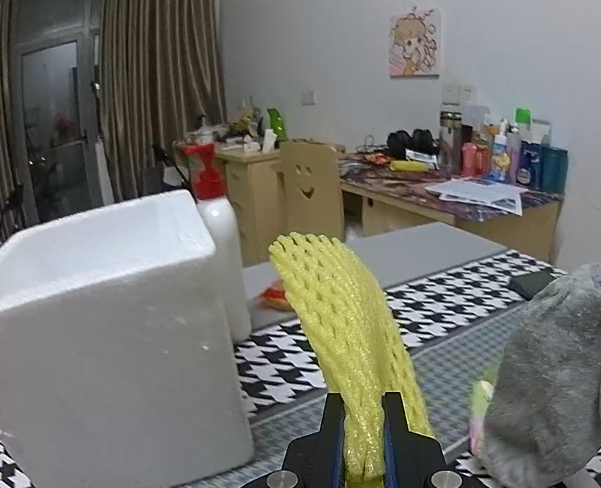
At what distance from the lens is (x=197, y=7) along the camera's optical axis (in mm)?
3174

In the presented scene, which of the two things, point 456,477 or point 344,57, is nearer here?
point 456,477

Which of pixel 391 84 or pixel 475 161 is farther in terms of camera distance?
pixel 391 84

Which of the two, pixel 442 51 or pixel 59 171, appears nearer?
pixel 442 51

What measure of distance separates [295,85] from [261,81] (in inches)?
21.59

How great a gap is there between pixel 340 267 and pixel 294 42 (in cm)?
249.7

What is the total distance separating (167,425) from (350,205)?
1.053 metres

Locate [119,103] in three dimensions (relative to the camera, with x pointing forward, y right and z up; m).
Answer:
(3.116, -1.648, 1.297)

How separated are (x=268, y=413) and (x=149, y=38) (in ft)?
12.299

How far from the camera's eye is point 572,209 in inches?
39.97

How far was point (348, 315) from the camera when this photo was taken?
12.6 centimetres

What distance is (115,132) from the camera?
3171 millimetres

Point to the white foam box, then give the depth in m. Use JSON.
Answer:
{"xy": [104, 344], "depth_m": 0.177}

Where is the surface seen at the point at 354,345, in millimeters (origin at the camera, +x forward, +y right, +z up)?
(118, 17, -31)

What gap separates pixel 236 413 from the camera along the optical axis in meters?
0.221

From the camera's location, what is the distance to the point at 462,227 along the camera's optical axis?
781 millimetres

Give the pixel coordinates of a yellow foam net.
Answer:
(343,319)

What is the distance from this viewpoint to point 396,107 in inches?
64.47

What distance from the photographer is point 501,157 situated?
43.00 inches
